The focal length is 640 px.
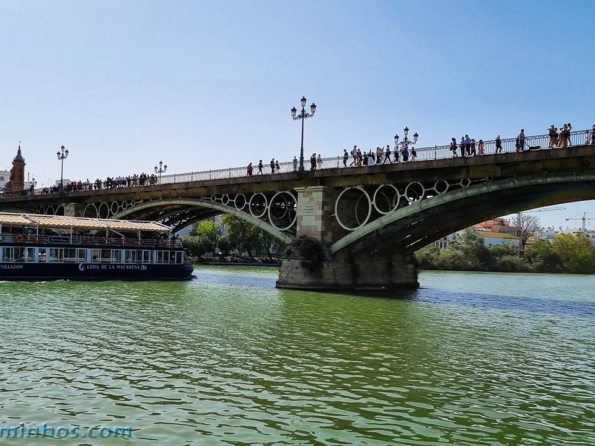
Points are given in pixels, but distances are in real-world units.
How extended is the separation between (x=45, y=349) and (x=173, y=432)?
319 inches

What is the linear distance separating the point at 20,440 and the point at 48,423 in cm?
84

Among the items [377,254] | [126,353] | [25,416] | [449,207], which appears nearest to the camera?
[25,416]

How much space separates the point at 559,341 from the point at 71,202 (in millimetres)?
51127

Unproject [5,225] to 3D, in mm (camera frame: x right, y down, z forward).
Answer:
(-19464, 187, 42106)

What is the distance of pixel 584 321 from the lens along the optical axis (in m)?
29.3

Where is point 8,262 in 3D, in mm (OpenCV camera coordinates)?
(-18488, 2525, 40436)

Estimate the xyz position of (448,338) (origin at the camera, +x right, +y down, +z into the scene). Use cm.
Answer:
(508, 390, 2204)

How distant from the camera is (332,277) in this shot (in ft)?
132

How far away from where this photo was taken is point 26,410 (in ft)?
36.6

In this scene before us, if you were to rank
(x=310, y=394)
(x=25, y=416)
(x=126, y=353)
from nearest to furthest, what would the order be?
1. (x=25, y=416)
2. (x=310, y=394)
3. (x=126, y=353)

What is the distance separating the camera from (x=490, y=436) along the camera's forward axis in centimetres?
1097

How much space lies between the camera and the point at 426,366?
55.0ft

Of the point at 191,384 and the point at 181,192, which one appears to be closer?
the point at 191,384

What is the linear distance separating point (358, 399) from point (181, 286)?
1185 inches

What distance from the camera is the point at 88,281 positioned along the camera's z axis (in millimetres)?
42270

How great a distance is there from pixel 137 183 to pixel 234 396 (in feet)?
150

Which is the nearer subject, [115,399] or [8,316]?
[115,399]

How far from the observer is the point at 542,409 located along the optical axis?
12.9m

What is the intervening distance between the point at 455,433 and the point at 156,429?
5.01 metres

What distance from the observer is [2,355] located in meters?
15.8

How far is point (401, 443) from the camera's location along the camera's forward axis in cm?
1042
